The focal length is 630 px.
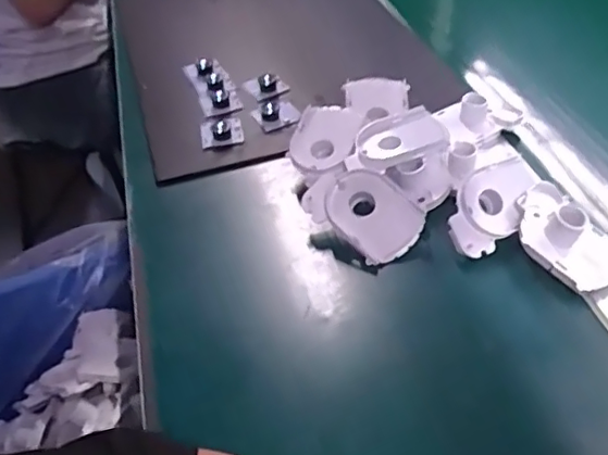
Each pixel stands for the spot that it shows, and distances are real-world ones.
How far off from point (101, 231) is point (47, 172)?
821 millimetres

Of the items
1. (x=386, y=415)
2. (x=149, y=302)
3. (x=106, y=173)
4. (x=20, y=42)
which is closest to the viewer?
(x=386, y=415)

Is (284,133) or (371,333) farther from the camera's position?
(284,133)

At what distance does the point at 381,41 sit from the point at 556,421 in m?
0.95

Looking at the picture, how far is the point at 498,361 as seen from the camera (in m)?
0.48

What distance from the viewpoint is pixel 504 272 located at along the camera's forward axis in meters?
0.53

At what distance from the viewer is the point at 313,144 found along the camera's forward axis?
622 mm

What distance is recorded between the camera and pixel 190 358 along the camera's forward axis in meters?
0.52

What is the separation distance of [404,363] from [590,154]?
2.055 feet

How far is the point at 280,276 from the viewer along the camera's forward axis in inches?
21.35

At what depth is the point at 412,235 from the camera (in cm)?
53.2

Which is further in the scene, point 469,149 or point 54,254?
point 54,254

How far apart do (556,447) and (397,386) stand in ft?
0.40

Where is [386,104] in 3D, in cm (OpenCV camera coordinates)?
(8.6, -12.8, 65.5)

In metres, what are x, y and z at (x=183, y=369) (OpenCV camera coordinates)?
(-0.097, 0.115, 0.511)

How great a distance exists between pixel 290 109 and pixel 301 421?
37.3cm

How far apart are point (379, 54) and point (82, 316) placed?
2.620ft

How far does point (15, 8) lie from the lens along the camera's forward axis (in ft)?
3.10

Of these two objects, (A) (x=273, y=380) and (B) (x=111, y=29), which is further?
(B) (x=111, y=29)

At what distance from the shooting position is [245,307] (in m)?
0.53

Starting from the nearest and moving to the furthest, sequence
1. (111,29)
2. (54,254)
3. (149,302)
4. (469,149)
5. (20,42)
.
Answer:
(149,302) → (469,149) → (54,254) → (20,42) → (111,29)

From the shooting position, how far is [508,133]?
0.65m

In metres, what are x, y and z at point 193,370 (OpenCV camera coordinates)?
(-0.090, 0.116, 0.513)
